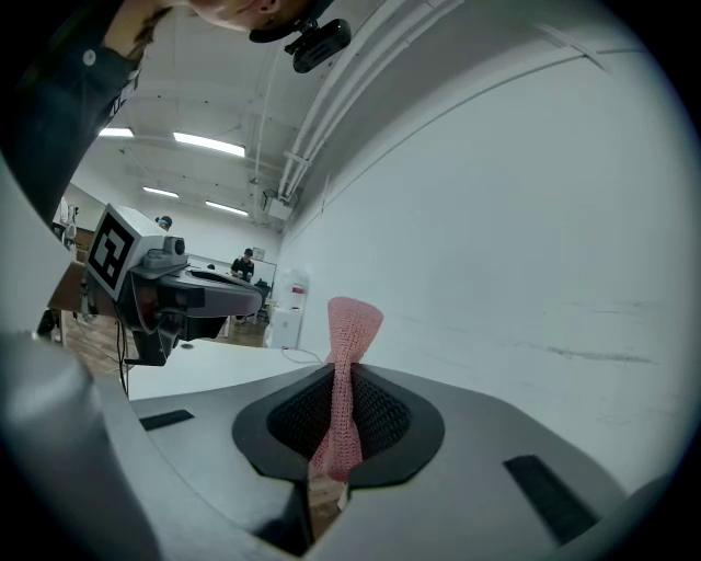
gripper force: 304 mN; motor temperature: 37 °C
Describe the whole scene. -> A fisheye view looks out over a grey gripper with black textured pads pinching a pink mesh-like cloth. To the left is another gripper device with a black and white square marker, and part of a person wearing dark clothing is at the top left. Behind them is a bright room with white walls, ceiling lights, pipes and people in the background.
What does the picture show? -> A gripper holds a piece of pink textured fabric between its jaws in a white room, with another gripper device to the left.
Tell me how far it is between the cloth at (353,327) and point (321,302). Measure in centimeters. -> 130.4
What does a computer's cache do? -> It keeps frequently used data close at hand so it can be accessed faster.
What's the distance to point (332,420) from the camera position in centimeters? -> 8.9
How far back from the lens is the cloth at (353,327) in centimeters? -> 11.4
What's the camera depth reading for point (294,205) in centimeters? -> 320.1
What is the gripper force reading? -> 304 mN
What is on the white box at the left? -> It is a black and white square marker.
